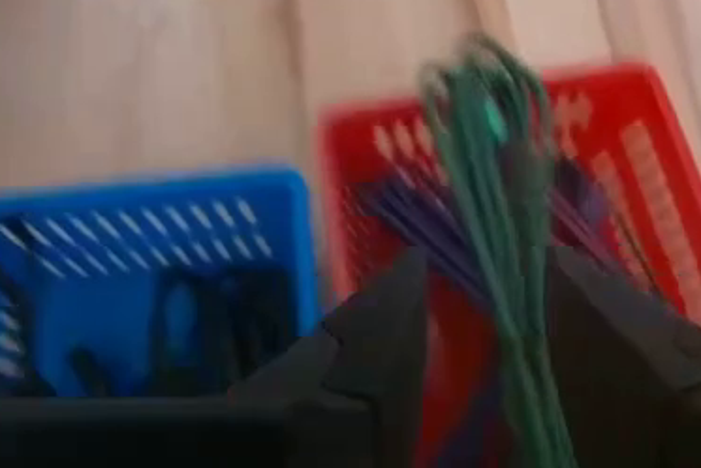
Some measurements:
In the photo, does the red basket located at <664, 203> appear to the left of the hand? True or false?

false

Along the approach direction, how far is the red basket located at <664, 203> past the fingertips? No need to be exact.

0.09 meters

